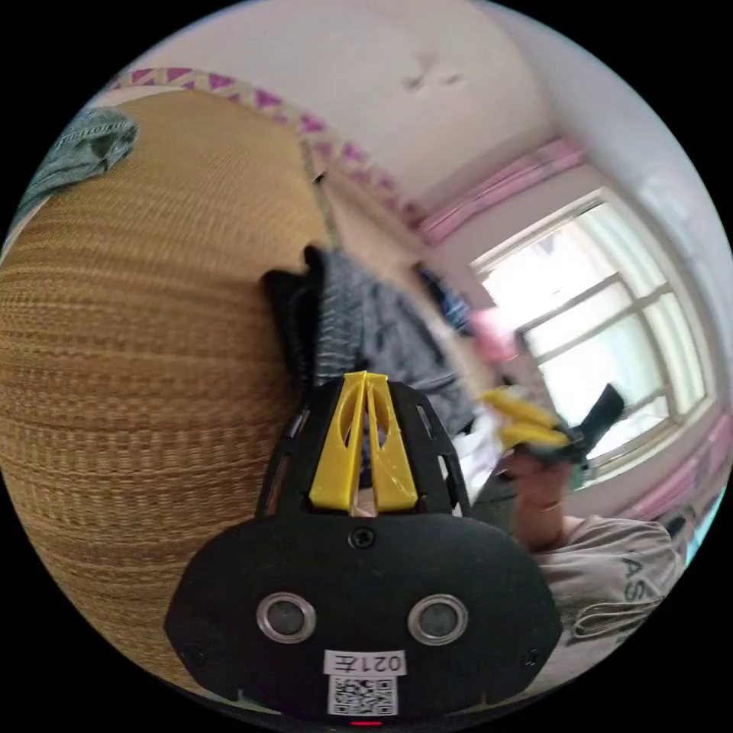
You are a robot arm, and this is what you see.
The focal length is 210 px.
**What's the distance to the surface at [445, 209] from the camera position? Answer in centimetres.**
183 cm.

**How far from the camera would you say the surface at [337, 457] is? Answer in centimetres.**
8 cm.

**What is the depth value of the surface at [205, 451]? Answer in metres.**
0.12 m.

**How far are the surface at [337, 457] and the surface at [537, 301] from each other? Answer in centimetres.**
241 cm.

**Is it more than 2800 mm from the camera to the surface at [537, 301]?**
No.

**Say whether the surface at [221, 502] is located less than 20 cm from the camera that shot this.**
Yes.

